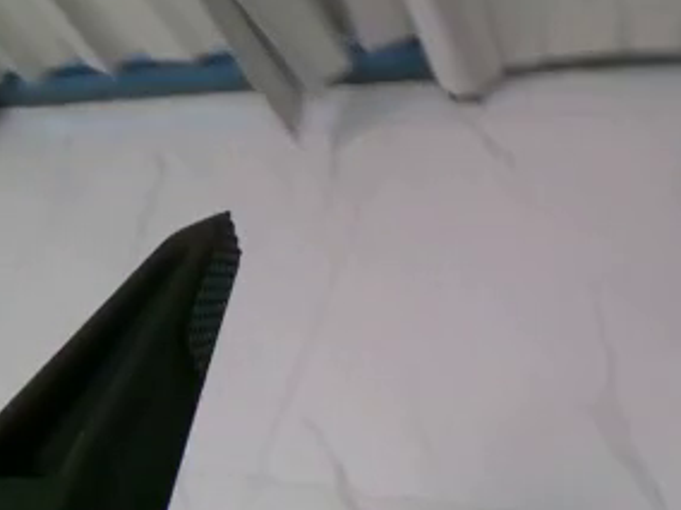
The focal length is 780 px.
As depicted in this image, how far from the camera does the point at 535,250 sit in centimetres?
133.4

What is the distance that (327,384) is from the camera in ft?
4.409

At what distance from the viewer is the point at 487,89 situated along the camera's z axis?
63.72 inches

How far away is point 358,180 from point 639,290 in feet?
2.068

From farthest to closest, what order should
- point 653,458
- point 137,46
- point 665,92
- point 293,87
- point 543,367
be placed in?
point 137,46 → point 293,87 → point 665,92 → point 543,367 → point 653,458

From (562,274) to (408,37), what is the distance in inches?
26.63

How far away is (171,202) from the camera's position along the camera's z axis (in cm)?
179.7

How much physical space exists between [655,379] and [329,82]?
0.982 m

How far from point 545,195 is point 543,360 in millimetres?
343

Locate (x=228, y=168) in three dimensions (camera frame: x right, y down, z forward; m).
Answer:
(-0.235, -0.190, 1.788)

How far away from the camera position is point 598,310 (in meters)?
1.219

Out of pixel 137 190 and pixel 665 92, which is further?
pixel 137 190

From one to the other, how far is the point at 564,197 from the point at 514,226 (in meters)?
0.107

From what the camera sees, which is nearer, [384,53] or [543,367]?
[543,367]

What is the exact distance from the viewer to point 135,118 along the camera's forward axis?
2.041 meters

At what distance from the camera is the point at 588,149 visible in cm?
142.3

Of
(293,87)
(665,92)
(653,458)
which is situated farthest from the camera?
(293,87)

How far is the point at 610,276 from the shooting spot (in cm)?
124.6

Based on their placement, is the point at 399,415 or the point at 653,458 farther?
the point at 399,415

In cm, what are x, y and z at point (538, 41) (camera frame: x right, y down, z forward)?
(40.5, -43.6, 155.1)

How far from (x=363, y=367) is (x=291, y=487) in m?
0.224

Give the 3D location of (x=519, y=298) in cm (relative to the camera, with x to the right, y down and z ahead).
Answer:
(30.4, 7.4, 129.1)

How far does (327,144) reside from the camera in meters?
1.708
